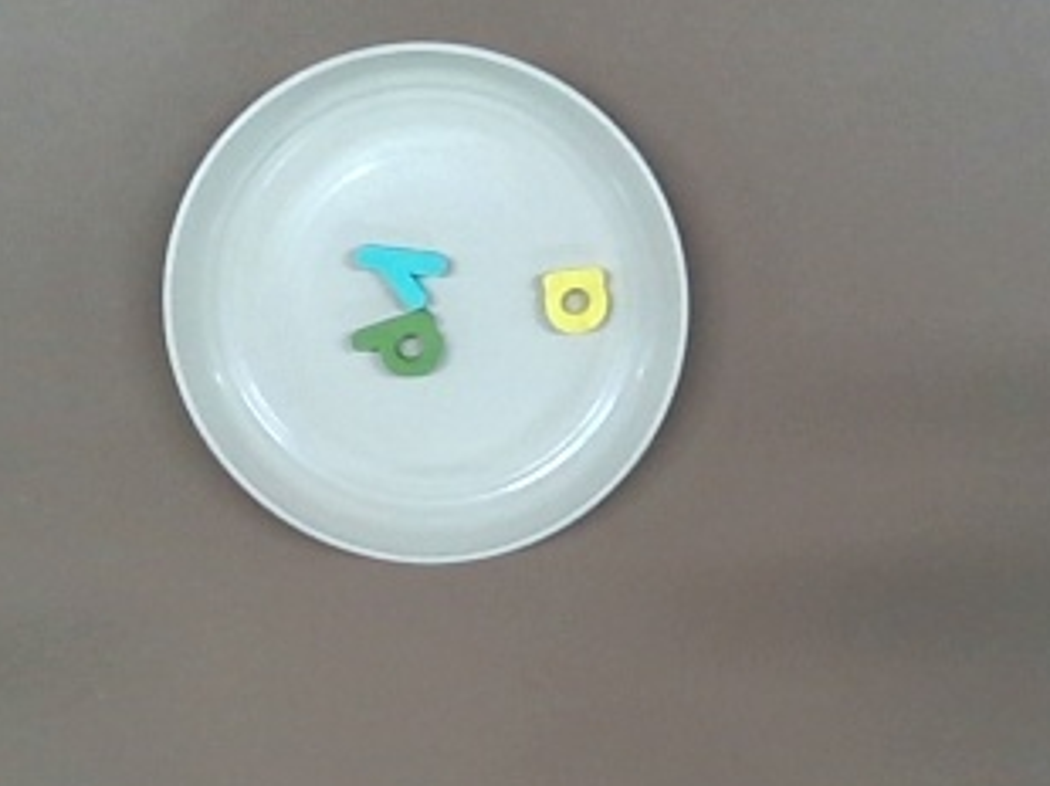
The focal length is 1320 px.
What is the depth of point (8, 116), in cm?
49.7
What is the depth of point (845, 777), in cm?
57.7
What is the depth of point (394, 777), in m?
0.573
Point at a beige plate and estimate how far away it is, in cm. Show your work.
Pixel: (465, 469)
Opposite edges: (164, 304), (689, 304)
Apparent span = 689 - 164 = 525 px
Actual span: about 19.8 cm
Distance = focal length * actual span / apparent span = 1320 * 19.8 / 525 = 49.8 cm
